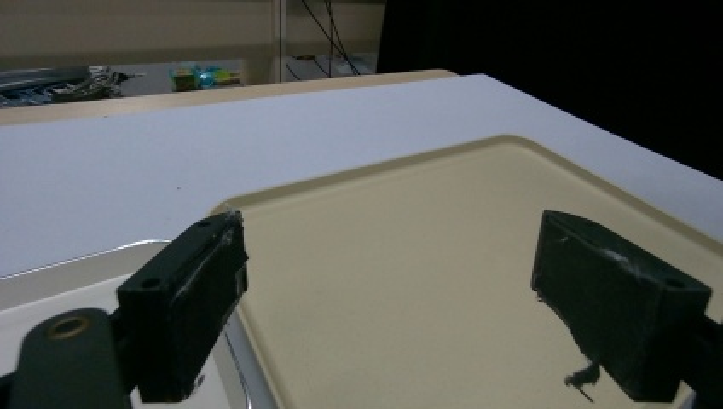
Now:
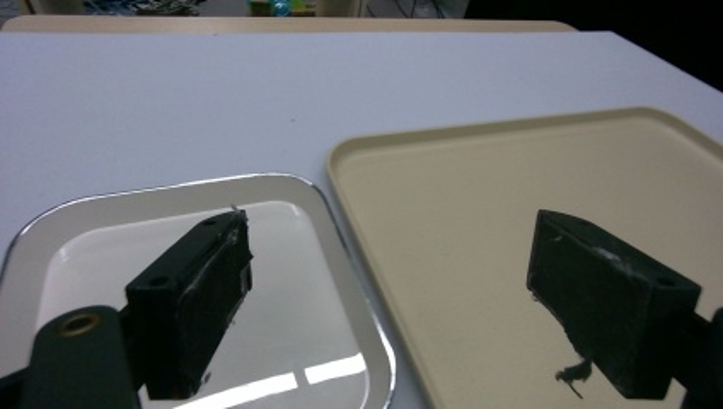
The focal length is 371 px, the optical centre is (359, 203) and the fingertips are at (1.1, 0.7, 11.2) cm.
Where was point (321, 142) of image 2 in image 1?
[205, 205]
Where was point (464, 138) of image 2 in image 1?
[345, 182]
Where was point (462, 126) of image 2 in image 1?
[341, 172]
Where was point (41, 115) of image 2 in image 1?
out of view
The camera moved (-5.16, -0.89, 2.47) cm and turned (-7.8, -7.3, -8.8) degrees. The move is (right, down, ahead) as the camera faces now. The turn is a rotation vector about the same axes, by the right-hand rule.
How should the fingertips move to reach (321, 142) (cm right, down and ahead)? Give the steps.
In image 1: (205, 205)
Lens distortion: small
With the camera's turn undone = (205, 205) rotated by (7.8, 7.3, 8.8) degrees = (262, 136)
Parallax in x = 262 − 321 = -59 px
Pixels from centre = 262 − 359 = -97 px
Depth = (focal length × move right − pixels from centre × move ahead) ÷ parallax = (371 × (-5.16) − (-97) × 2.47) ÷ (-59) = (-1914.36 − (-239.59)) ÷ (-59) = -1674.77 ÷ (-59) = 28.4 cm
Right of the camera = (x − centre x) × depth ÷ focal length = (321 − 359) × 28.4 ÷ 371 = -2.9 cm
Down from the camera = (y − centre y) × depth ÷ focal length = (142 − 203) × 28.4 ÷ 371 = -4.7 cm
From the fingertips = (right, down, depth) − fingertips = (-2.9, -4.7, 28.4) − (1.1, 0.7, 11.2) = (-4.0, -5.4, 17.2) cm
If I closed now, would that point be between the fingertips? no
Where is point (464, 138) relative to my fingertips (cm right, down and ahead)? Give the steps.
In image 1: (345, 182)
Lens distortion: small
With the camera's turn undone = (345, 182) rotated by (7.8, 7.3, 8.8) degrees = (400, 132)
Parallax in x = 400 − 464 = -64 px
Pixels from centre = 400 − 359 = 41 px
Depth = (focal length × move right − pixels from centre × move ahead) ÷ parallax = (371 × (-5.16) − 41 × 2.47) ÷ (-64) = (-1914.36 − 101.27) ÷ (-64) = -2015.63 ÷ (-64) = 31.5 cm
Right of the camera = (x − centre x) × depth ÷ focal length = (464 − 359) × 31.5 ÷ 371 = 8.9 cm
Down from the camera = (y − centre y) × depth ÷ focal length = (138 − 203) × 31.5 ÷ 371 = -5.5 cm
From the fingertips = (right, down, depth) − fingertips = (8.9, -5.5, 31.5) − (1.1, 0.7, 11.2) = (7.8, -6.2, 20.3) cm
If I closed now, would that point be between the fingertips? no
